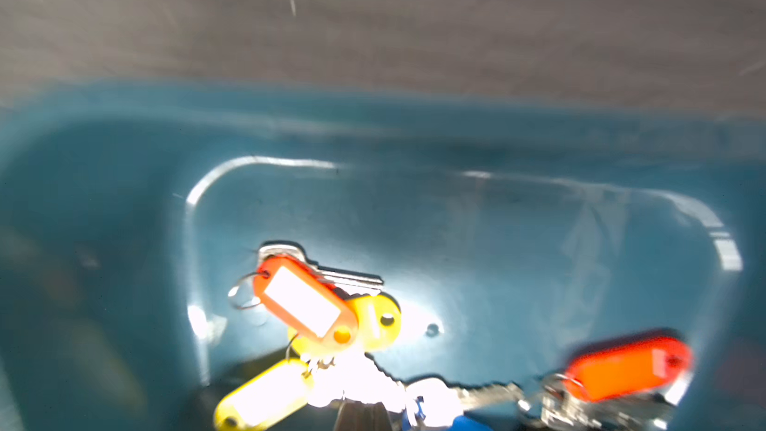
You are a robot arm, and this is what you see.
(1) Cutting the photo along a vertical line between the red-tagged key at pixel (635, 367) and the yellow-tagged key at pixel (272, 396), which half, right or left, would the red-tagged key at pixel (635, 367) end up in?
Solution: Right
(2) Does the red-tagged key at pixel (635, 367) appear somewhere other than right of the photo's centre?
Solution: No
